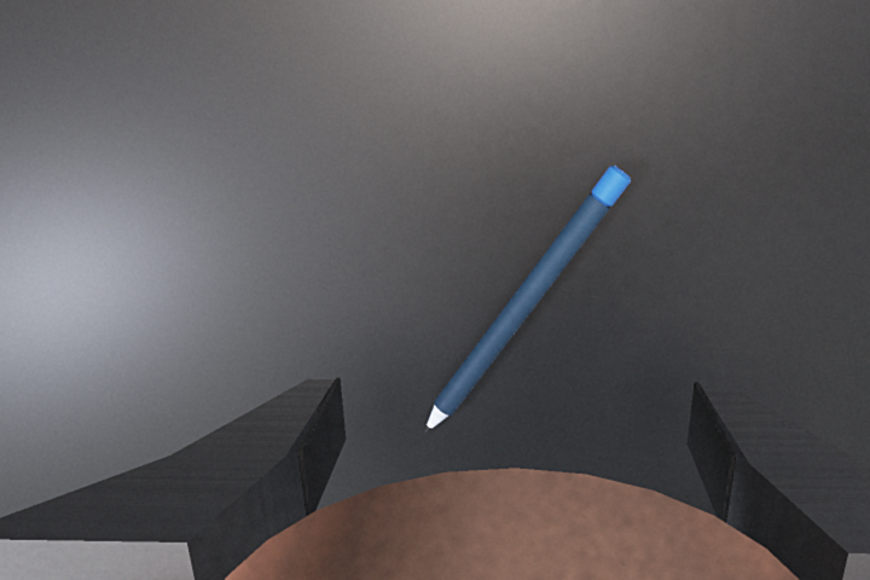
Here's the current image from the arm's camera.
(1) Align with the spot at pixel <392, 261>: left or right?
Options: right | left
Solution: left
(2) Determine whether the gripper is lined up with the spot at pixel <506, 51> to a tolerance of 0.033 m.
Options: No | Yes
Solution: No
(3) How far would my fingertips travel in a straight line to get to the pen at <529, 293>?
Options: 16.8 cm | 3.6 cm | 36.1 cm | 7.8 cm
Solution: 7.8 cm
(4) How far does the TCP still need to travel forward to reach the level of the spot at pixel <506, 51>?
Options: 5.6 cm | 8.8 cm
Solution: 8.8 cm
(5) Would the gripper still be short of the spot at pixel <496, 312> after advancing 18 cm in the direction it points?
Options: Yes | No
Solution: No
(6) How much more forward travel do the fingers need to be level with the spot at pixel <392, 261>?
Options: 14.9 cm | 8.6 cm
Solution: 8.6 cm
